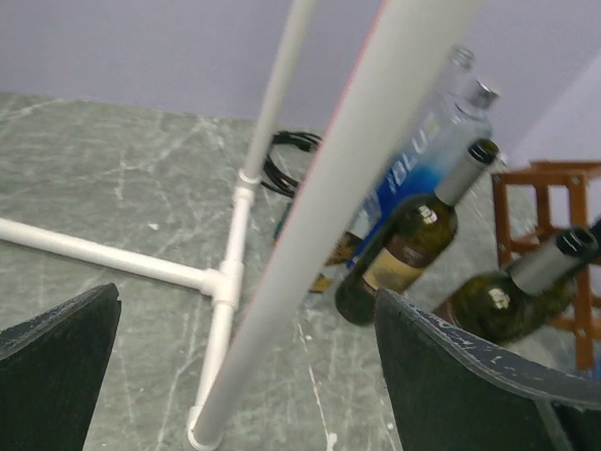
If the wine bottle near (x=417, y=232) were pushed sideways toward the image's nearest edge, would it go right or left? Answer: Right
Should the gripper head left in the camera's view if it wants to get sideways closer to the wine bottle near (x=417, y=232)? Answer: No
